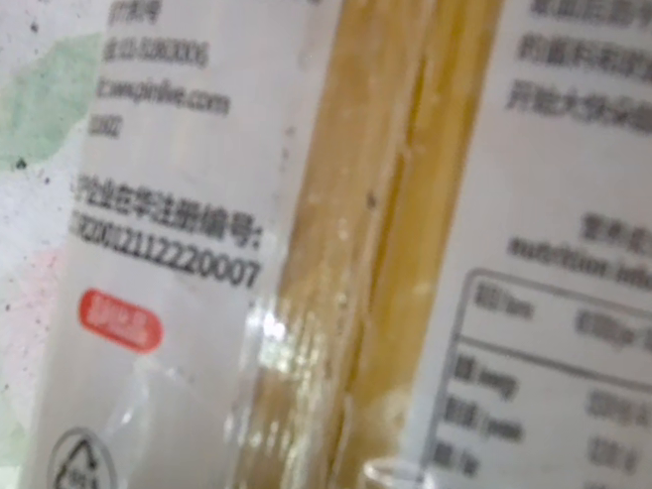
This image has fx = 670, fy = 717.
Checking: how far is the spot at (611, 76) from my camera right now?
Looks like 0.068 meters.
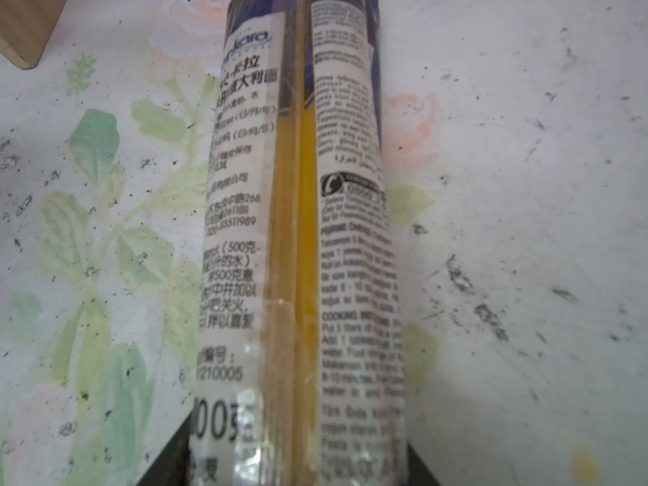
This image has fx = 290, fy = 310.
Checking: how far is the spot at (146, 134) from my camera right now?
Looks like 0.152 meters.
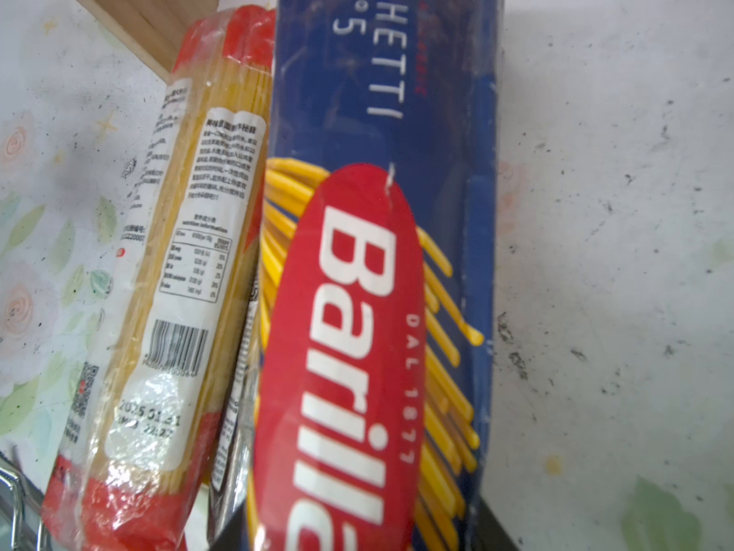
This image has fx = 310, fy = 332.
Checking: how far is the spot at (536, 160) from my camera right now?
Looks like 0.170 meters.
